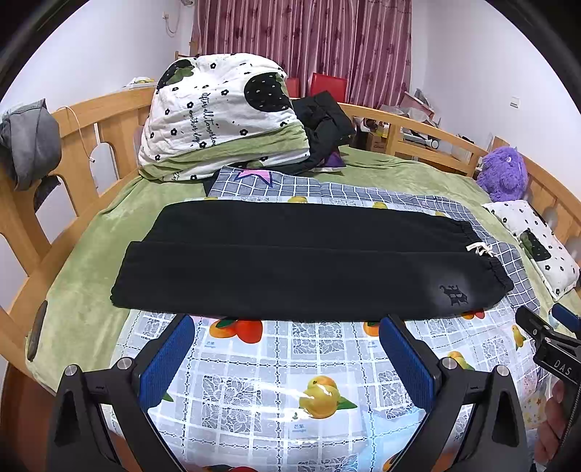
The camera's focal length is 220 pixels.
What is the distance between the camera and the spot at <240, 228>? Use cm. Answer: Approximately 49.5 cm.
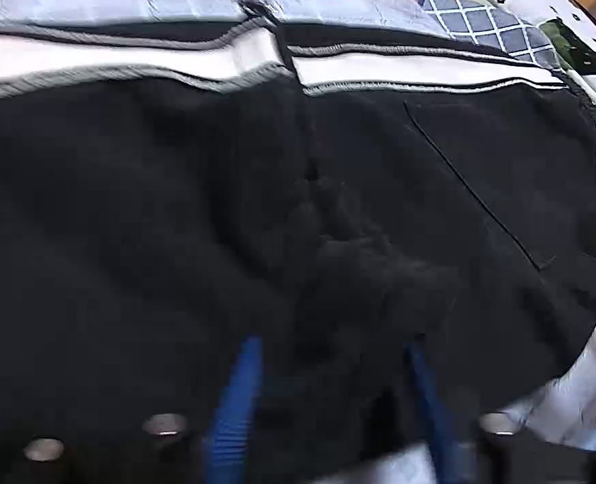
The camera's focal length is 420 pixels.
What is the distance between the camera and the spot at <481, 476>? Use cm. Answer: Approximately 6.3 cm.
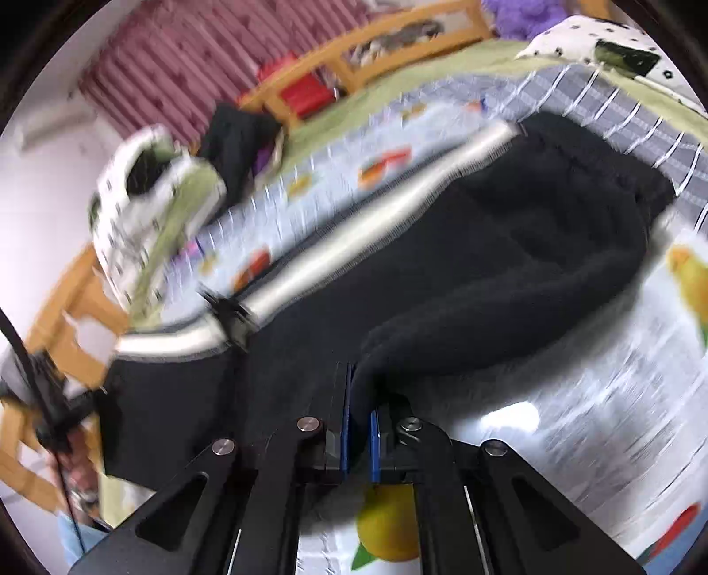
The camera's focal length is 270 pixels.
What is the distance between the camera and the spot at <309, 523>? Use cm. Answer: Approximately 13.2 cm.
